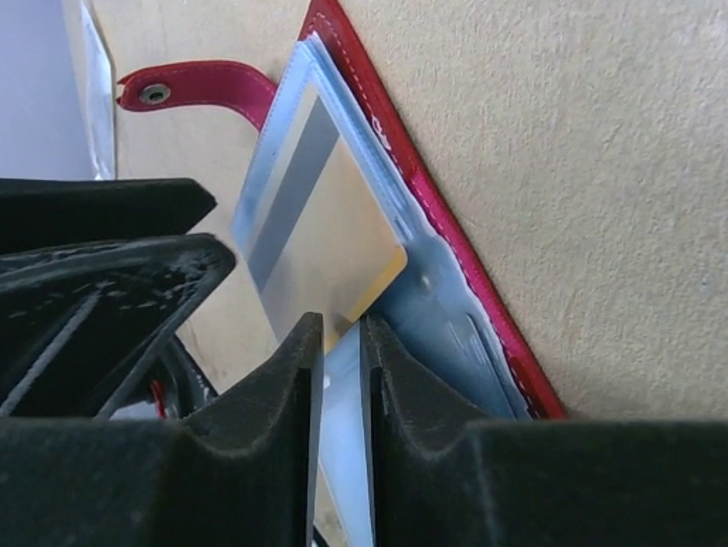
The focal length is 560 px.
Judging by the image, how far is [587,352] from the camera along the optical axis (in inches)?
3.85

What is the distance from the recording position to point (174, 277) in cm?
14.8

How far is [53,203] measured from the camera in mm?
164

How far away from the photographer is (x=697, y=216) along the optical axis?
77 mm

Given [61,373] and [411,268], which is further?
[61,373]

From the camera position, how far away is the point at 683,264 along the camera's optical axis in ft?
0.262

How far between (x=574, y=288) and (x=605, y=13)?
1.71 inches

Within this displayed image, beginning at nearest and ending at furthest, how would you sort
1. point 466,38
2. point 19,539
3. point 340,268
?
1. point 19,539
2. point 466,38
3. point 340,268

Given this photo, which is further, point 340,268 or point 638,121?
point 340,268

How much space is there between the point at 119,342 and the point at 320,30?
0.098 m

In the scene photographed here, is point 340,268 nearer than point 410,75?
No

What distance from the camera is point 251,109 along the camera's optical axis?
0.184 metres

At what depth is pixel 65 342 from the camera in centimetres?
14.2

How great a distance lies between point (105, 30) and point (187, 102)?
10.90 inches

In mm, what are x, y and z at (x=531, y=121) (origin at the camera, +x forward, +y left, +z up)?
(96, -29, 26)

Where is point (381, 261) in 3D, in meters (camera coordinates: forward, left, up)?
(0.129, -0.004, 0.003)

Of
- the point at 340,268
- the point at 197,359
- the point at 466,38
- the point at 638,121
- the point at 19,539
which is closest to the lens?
the point at 19,539

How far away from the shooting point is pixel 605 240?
3.53 inches

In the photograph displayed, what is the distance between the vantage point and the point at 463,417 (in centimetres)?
8.1

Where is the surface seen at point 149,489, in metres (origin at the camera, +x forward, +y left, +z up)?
(0.032, 0.013, -0.013)

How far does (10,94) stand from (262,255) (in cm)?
55.8

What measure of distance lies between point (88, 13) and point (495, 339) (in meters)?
0.453
